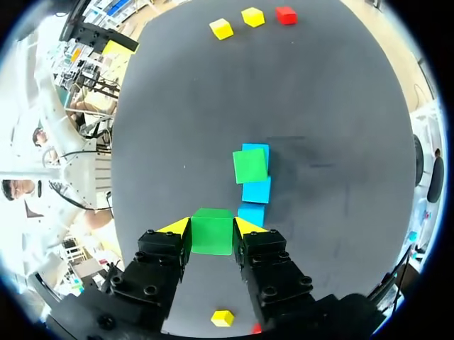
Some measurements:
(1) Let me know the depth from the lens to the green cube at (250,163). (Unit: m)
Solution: Approx. 0.134 m
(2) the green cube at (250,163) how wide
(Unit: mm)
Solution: Approx. 28 mm
